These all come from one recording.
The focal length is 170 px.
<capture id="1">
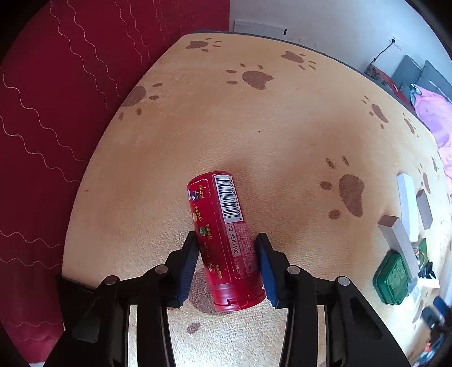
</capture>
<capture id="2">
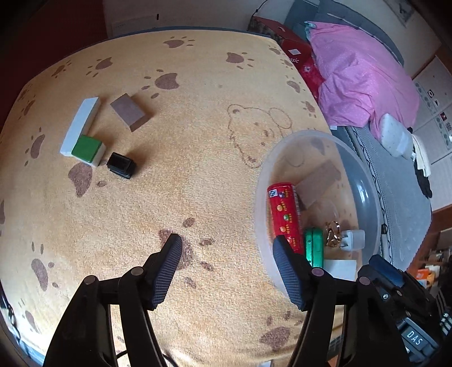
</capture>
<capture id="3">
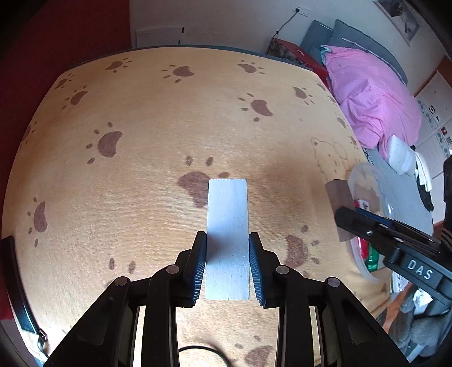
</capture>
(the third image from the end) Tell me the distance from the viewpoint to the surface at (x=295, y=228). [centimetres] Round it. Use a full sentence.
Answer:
The camera depth at the surface at (x=295, y=228) is 13 cm.
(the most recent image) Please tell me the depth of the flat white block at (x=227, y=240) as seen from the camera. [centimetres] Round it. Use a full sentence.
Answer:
In camera coordinates, the flat white block at (x=227, y=240) has a depth of 12 cm.
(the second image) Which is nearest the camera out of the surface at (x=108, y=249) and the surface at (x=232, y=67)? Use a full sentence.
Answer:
Between the surface at (x=108, y=249) and the surface at (x=232, y=67), the one that comes first in depth is the surface at (x=108, y=249).
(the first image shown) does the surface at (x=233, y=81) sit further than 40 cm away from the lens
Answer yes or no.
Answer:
no
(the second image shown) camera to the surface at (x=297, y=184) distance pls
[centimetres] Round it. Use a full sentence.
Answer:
The surface at (x=297, y=184) sits 19 cm from the camera.
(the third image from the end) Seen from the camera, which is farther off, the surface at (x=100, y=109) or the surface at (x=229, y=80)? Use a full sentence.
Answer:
Comparing the surface at (x=100, y=109) with the surface at (x=229, y=80), the object at greater depth is the surface at (x=229, y=80).
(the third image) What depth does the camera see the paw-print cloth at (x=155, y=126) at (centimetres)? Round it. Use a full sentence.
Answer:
Along the camera's viewing axis, the paw-print cloth at (x=155, y=126) is 22 cm out.
